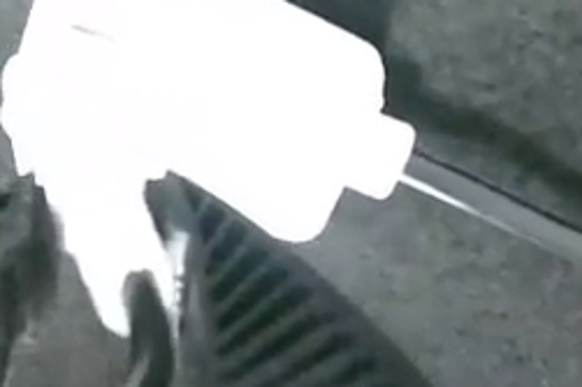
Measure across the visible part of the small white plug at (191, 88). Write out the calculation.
True size ~ 4.5 cm
Edges: (35, 177), (318, 17)
Size in the image = sqrt((318 - 35)**2 + (177 - 17)**2) = 325 px
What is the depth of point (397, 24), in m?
0.151
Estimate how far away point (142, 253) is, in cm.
13.0
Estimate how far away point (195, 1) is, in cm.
14.7
